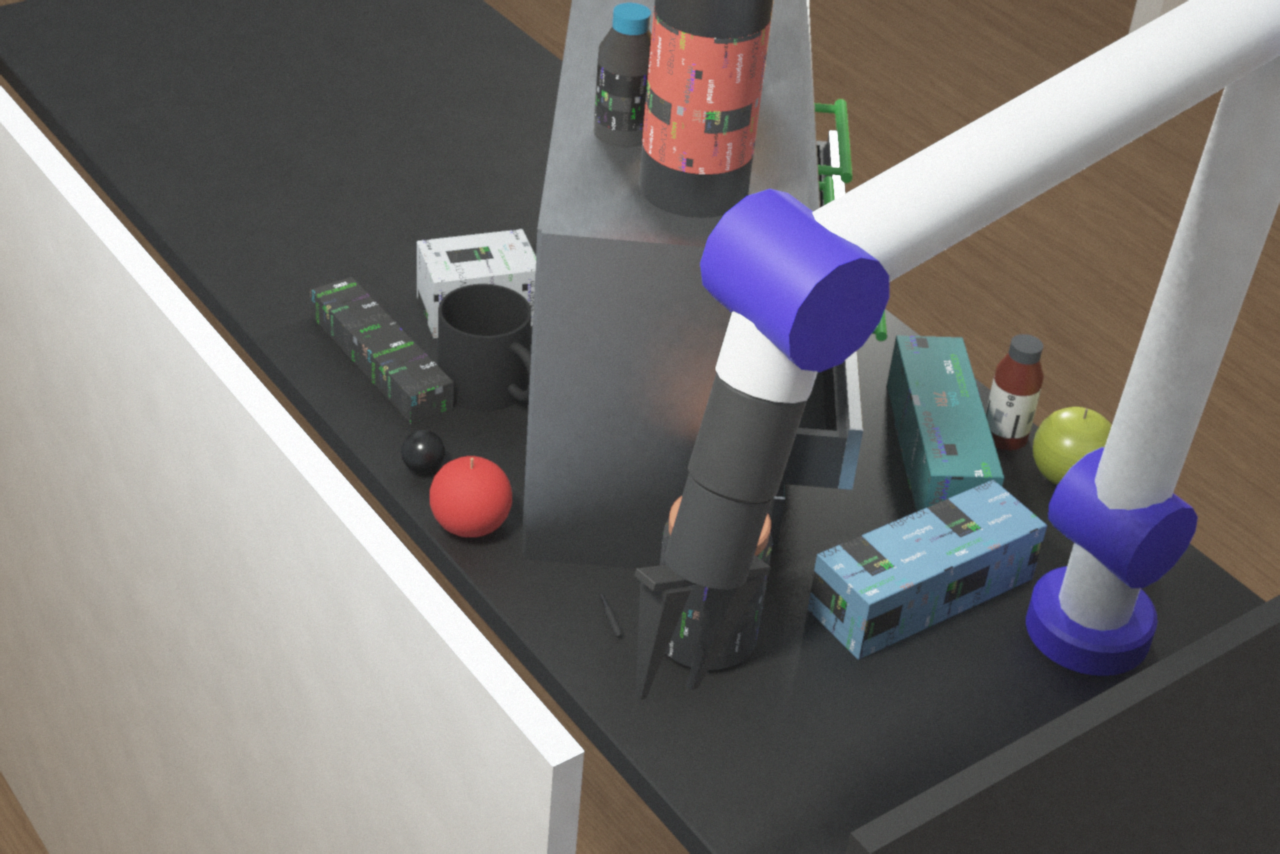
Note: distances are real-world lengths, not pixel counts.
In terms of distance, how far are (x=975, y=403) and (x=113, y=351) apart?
31.30 inches

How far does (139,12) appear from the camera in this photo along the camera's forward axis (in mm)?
2426

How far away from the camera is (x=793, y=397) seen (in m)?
1.22

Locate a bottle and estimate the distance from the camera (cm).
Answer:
[1015,393], 183.0 cm

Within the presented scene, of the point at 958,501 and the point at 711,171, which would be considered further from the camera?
the point at 958,501

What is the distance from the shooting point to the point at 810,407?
5.718 ft

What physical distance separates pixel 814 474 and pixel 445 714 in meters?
0.59

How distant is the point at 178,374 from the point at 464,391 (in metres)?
0.53

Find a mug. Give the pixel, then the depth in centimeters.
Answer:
(485, 359), 181.9 centimeters

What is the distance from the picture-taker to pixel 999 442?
1868 mm

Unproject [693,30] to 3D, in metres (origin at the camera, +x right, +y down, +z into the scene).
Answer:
(0.039, -0.290, 1.426)

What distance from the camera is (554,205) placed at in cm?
152.3

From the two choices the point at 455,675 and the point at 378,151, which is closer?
the point at 455,675

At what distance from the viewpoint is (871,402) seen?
191.4 centimetres

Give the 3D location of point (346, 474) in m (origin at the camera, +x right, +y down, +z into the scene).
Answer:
(-0.438, 0.071, 2.913)

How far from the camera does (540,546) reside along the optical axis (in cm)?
169.1

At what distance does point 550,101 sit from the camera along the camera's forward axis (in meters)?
2.33

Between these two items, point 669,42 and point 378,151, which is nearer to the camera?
point 669,42

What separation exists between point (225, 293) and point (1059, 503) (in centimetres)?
87.5
